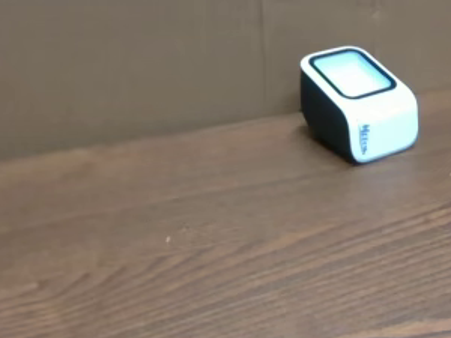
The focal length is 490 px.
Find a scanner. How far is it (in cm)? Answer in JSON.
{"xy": [360, 101], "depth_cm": 49.8}
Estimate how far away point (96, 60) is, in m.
0.590
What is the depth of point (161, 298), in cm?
36.5
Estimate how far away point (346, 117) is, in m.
0.491
